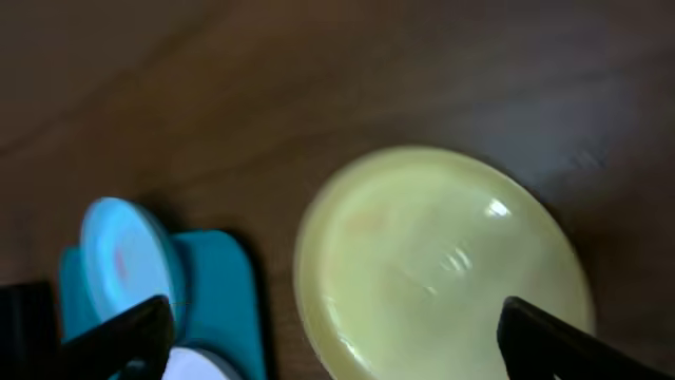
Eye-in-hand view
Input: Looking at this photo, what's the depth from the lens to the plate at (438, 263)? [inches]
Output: 8.7 in.
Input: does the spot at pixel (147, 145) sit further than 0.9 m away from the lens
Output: Nope.
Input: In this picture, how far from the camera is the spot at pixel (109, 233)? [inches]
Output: 16.4 in.
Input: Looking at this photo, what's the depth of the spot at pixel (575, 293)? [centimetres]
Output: 18.1 cm.
